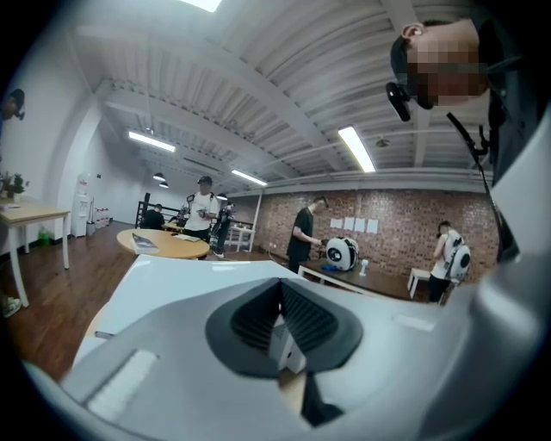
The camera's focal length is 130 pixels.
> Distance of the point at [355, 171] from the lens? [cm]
233.2
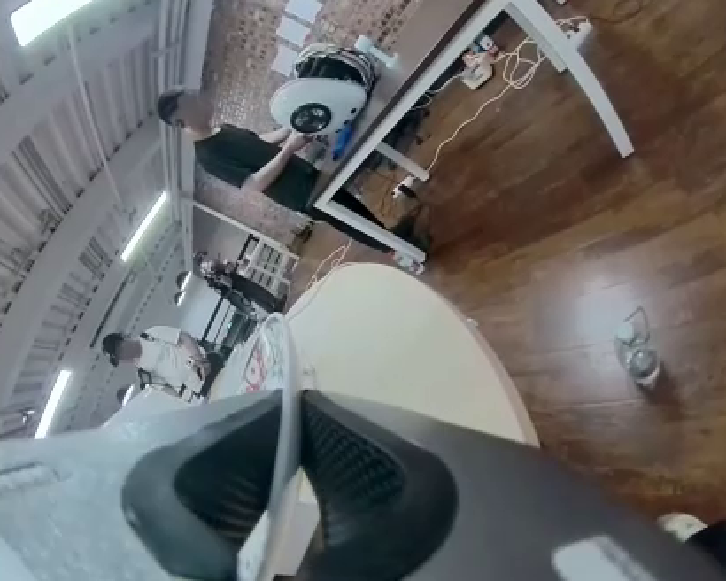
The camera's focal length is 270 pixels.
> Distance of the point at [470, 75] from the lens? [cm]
142.8
